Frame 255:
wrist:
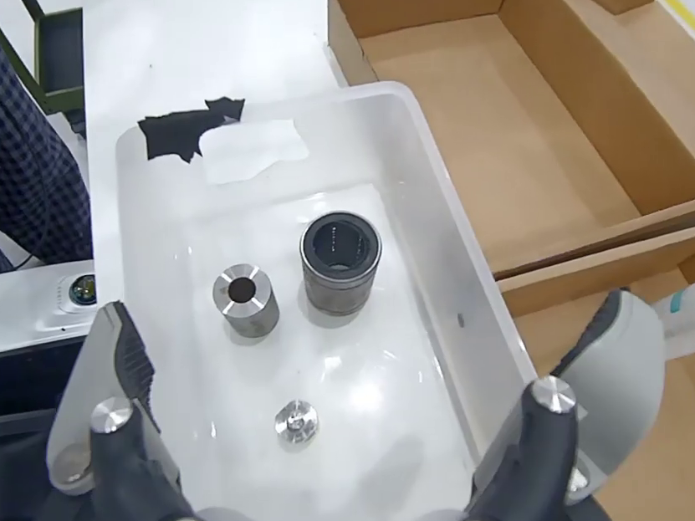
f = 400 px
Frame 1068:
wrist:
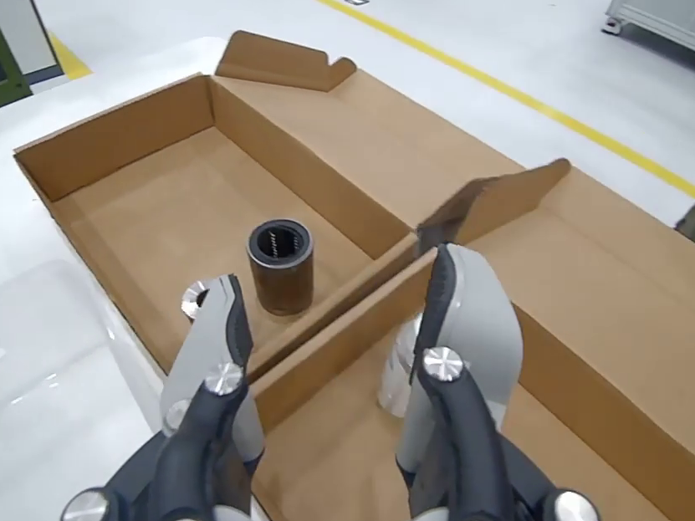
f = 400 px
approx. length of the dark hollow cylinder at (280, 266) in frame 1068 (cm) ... 8.3
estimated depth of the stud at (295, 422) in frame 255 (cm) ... 24.6
